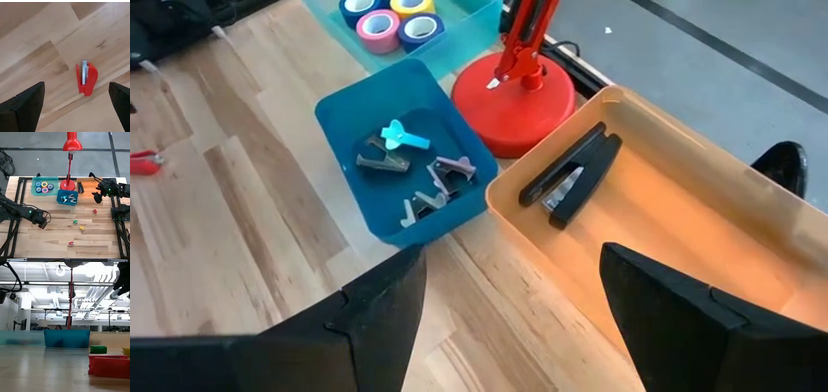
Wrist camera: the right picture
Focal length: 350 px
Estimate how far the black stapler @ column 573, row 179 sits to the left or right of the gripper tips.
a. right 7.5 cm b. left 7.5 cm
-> a. right 7.5 cm
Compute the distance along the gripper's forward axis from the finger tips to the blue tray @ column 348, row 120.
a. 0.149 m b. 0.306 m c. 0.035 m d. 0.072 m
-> b. 0.306 m
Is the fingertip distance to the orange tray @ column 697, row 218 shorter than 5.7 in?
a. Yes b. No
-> b. No
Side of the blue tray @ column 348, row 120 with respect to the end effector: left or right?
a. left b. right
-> a. left
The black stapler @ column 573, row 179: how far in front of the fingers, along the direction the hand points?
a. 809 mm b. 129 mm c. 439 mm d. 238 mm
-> d. 238 mm
